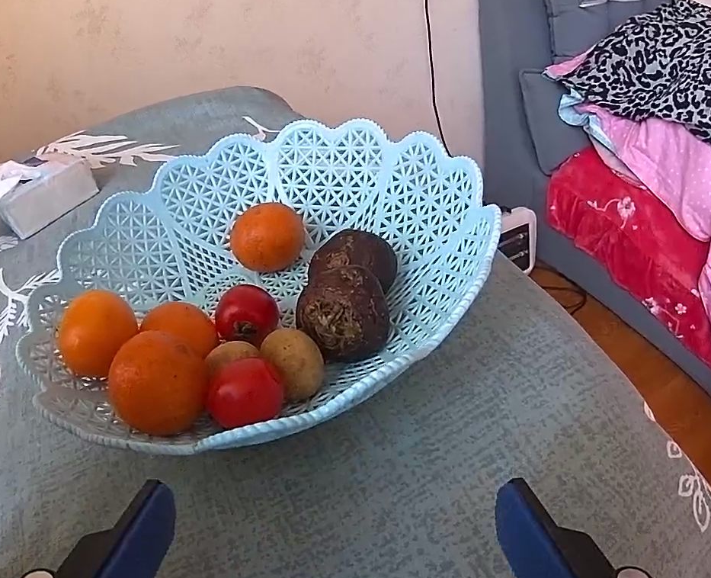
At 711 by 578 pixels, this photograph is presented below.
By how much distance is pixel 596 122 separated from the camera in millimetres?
1127

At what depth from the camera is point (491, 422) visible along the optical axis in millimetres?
160

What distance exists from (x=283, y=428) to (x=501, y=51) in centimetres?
148.7

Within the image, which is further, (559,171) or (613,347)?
(559,171)

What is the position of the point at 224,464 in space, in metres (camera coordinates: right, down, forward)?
(-0.049, 0.065, 0.163)

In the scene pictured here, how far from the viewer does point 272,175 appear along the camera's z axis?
27.7cm

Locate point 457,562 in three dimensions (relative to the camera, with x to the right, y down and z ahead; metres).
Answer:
(0.032, 0.079, 0.119)

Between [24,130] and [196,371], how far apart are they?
1132mm

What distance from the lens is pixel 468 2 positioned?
1245mm

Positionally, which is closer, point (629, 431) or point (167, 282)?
point (629, 431)

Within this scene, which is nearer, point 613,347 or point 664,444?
point 664,444

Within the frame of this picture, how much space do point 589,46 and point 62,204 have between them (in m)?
1.470

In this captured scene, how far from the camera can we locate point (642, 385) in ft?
3.360

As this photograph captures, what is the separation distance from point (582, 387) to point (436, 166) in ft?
0.404

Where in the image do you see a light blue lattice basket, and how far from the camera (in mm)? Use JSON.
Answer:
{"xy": [367, 183], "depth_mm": 258}

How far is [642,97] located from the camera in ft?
3.309

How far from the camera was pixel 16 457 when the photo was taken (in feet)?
0.563

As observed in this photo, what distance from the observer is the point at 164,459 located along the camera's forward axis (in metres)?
0.168
